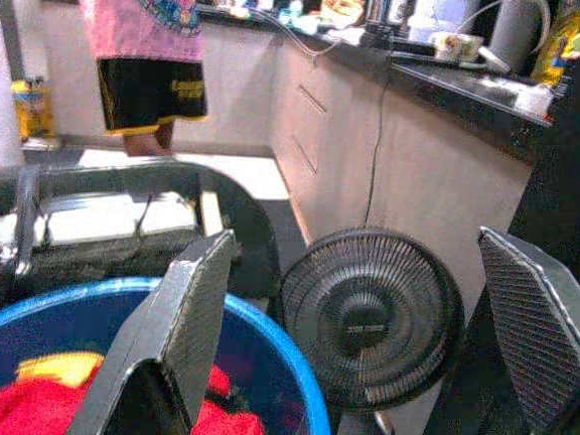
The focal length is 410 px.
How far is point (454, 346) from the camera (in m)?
0.655
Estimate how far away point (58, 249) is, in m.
0.400
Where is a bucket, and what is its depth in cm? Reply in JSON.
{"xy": [83, 318], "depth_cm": 39.5}
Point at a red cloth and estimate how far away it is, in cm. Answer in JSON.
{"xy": [35, 407], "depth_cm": 34.1}
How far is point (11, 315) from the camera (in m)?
0.354
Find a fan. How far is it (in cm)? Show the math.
Location: (372, 304)
Edges: (330, 235), (420, 393)
Apparent size = √((420 - 330)² + (393 - 235)²) = 182 px
True size ≈ 30.9 cm
Distance = focal length × true size / apparent size = 410 × 30.9 / 182 = 69.6 cm
